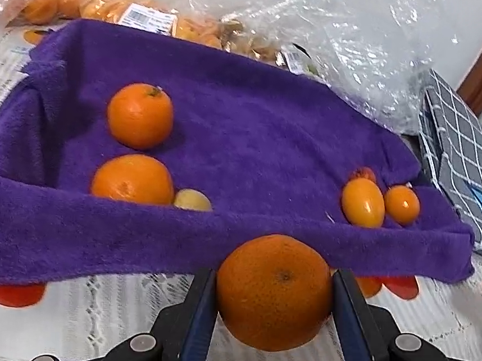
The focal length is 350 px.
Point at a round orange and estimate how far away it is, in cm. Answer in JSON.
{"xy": [274, 287], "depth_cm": 10.7}
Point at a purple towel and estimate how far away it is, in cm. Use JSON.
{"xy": [265, 140], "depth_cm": 28.6}
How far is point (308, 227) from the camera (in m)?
0.18
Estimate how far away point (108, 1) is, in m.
0.31
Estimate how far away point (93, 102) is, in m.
0.22
